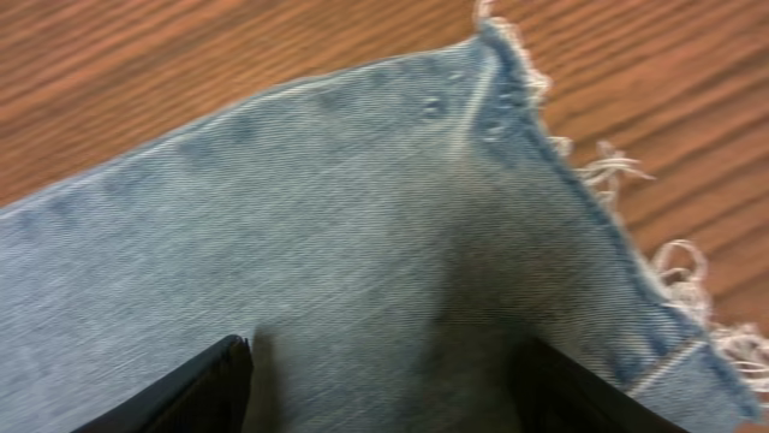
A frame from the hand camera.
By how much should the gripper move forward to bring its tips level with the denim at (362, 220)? 1.1 inches
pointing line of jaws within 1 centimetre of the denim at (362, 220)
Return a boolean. false
